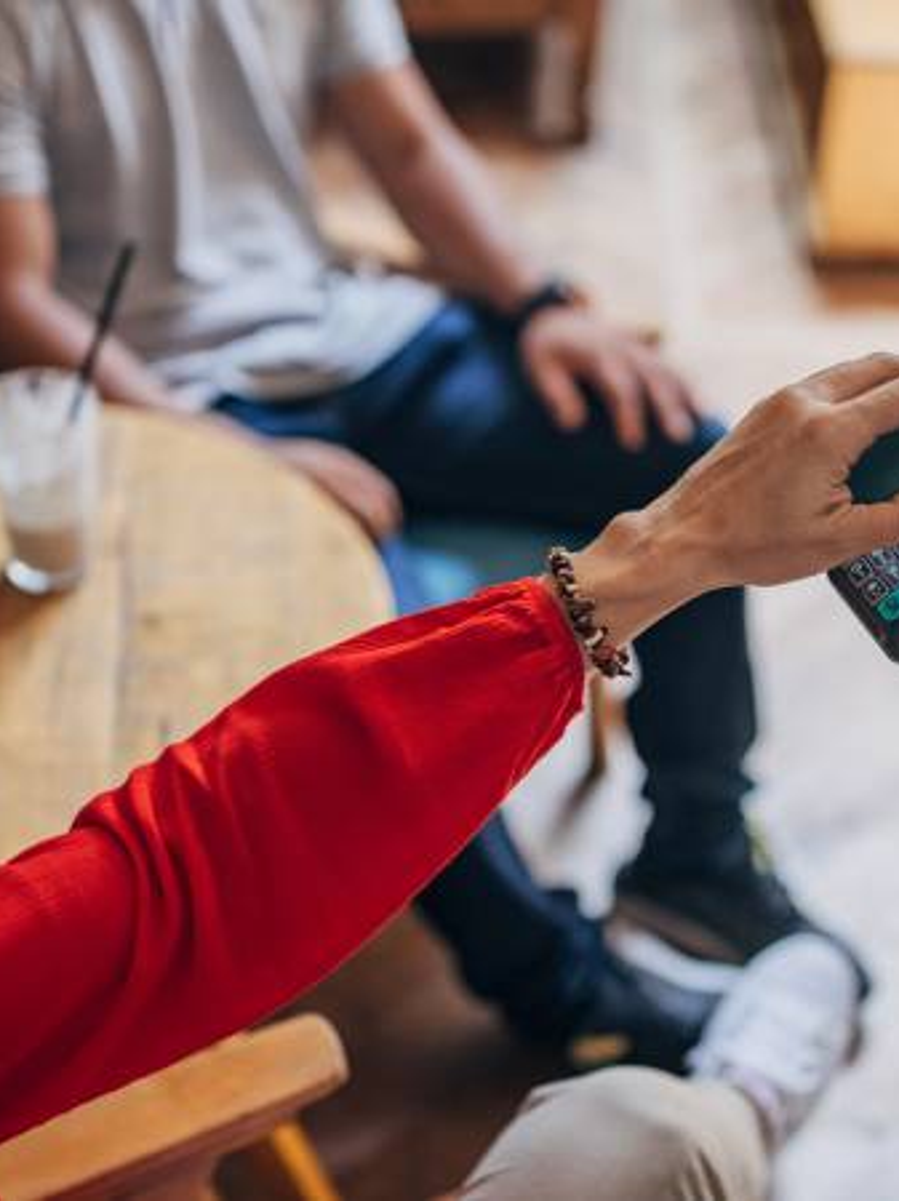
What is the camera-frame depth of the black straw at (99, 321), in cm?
132.9
